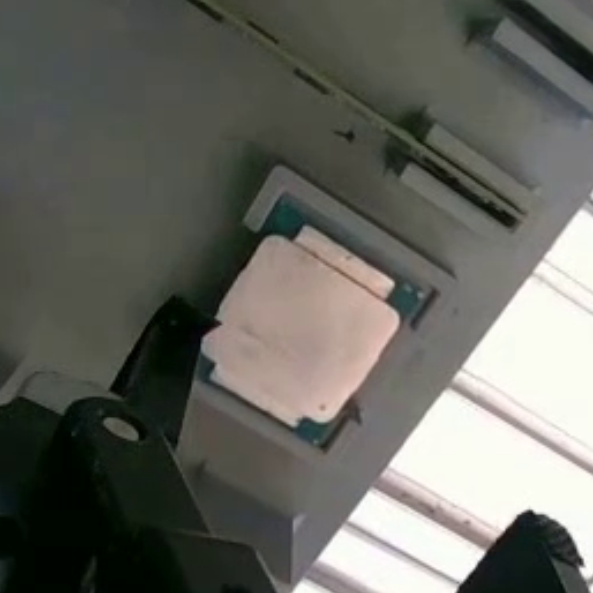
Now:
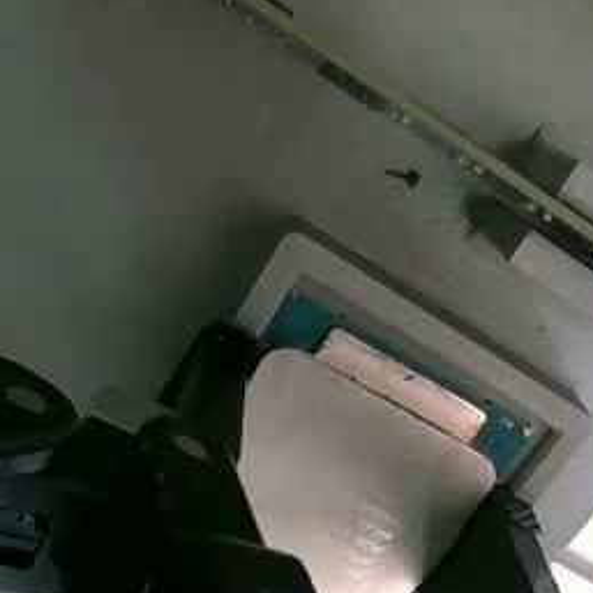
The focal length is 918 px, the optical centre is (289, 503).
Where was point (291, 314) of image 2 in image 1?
[279, 215]
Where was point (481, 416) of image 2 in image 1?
[391, 283]
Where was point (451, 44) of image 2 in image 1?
[370, 58]
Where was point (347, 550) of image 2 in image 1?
[308, 367]
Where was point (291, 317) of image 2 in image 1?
[279, 217]
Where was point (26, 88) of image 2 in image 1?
[123, 84]
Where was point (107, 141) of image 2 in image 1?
[169, 115]
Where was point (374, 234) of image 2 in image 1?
[328, 170]
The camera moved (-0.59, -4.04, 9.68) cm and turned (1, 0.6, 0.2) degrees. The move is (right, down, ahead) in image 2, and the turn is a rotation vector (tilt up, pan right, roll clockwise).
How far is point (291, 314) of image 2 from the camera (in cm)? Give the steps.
In image 1: (279, 215)
Lens distortion: small
Without the rotation = (279, 215) rotated by (-1, -0.6, -0.2) degrees = (268, 233)
Shift in y = 233 - 314 = -81 px
Pixels from centre = 233 - 503 = -270 px
Depth = (focal length × move down - pixels from centre × move ahead) / shift = (918 × (-4.04) - (-270) × 9.68) / (-81) = (-3708.72 - (-2613.6)) / (-81) = -1095.12 / (-81) = 13.5 cm
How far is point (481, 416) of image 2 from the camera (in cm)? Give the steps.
In image 1: (391, 283)
Lens distortion: small
Without the rotation = (391, 283) rotated by (-1, -0.6, -0.2) degrees = (380, 300)
Shift in y = 300 - 416 = -116 px
Pixels from centre = 300 - 503 = -203 px
Depth = (focal length × move down - pixels from centre × move ahead) / shift = (918 × (-4.04) - (-203) × 9.68) / (-116) = (-3708.72 - (-1965.04)) / (-116) = -1743.68 / (-116) = 15.0 cm
